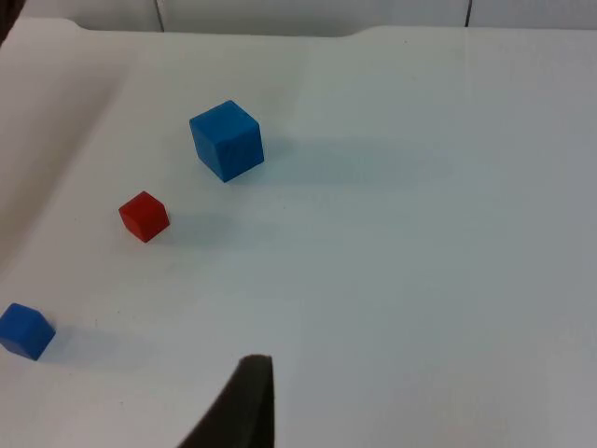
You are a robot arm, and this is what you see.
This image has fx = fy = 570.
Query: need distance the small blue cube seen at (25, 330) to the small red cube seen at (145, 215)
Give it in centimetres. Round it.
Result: 13 cm
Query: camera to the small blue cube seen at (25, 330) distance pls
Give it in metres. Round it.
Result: 0.43 m
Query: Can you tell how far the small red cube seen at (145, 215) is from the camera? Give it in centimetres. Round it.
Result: 50 cm
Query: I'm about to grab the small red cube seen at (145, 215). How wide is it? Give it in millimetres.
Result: 38 mm
